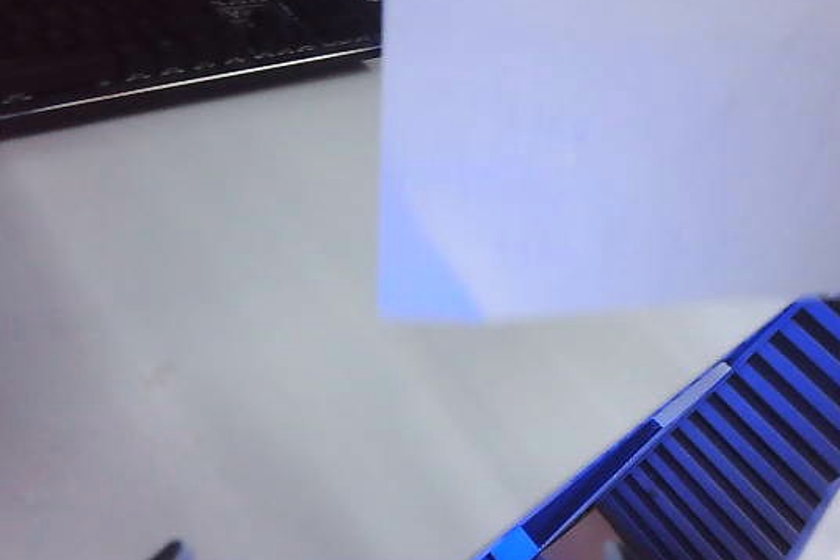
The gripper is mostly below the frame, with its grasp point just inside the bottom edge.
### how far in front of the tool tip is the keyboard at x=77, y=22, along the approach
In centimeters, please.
37.3 centimeters

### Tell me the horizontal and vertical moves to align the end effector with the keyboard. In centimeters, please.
22.3 centimeters to the left, 0.2 centimeters up

